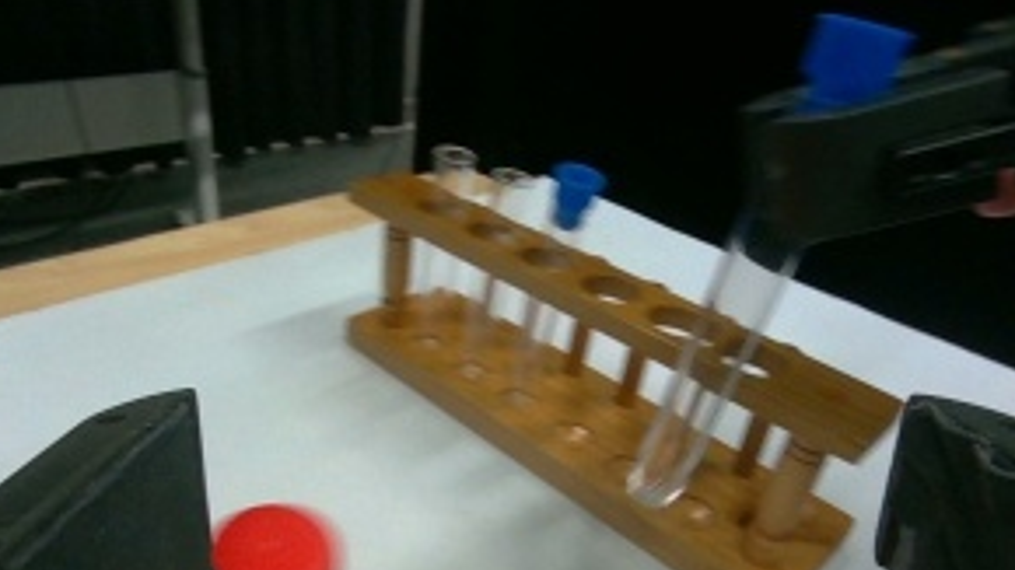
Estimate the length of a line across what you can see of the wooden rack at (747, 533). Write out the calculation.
Physical size ≈ 9.0 cm
Edge pixels: (541, 475), (640, 278)
Apparent size = √((640 − 541)² + (475 − 278)²) = 220 px
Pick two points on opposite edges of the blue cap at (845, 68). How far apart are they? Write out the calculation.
Physical size ≈ 1.6 cm
Edge pixels: (807, 59), (892, 80)
Apparent size = √((892 − 807)² + (80 − 59)²) = 88 px
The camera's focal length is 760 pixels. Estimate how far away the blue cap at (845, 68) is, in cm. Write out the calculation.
Distance = focal length × physical size / apparent size = 760 × 1.6 / 88 = 13.8 cm
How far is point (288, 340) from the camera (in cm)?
38.9
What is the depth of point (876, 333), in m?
0.459
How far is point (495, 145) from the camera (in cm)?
141.2
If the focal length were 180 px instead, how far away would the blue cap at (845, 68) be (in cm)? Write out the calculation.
Distance = focal length × physical size / apparent size = 180 × 1.6 / 88 = 3.3 cm
